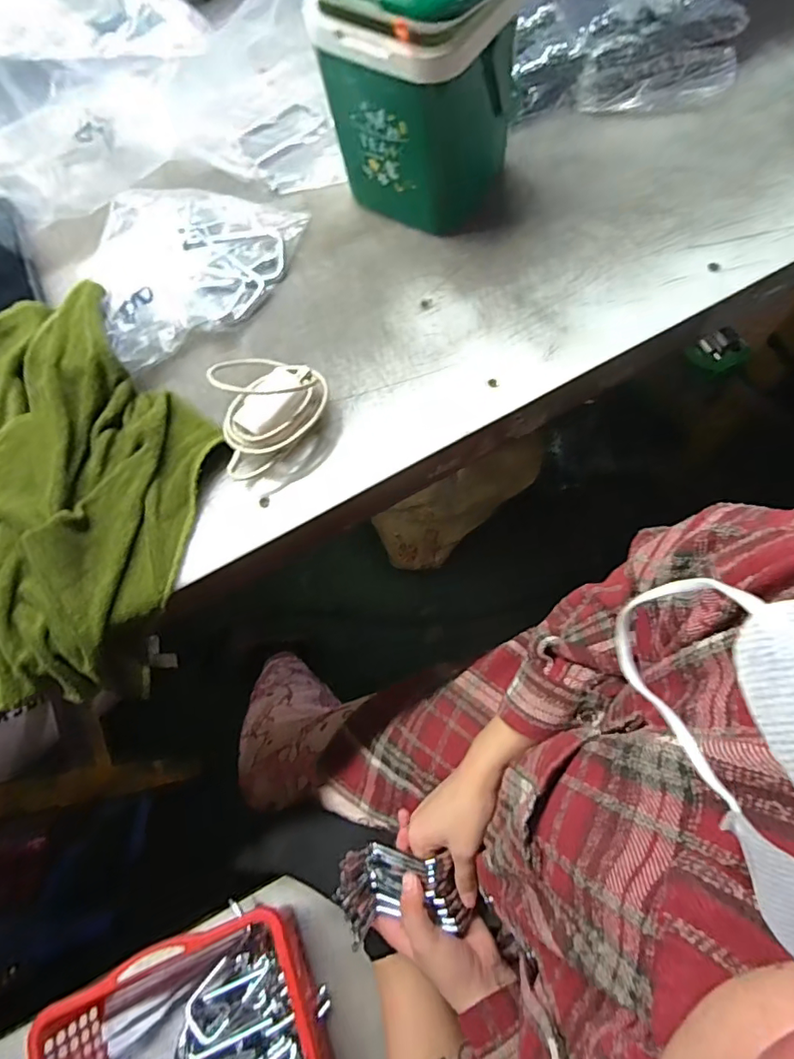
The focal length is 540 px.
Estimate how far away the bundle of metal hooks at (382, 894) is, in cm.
49.2
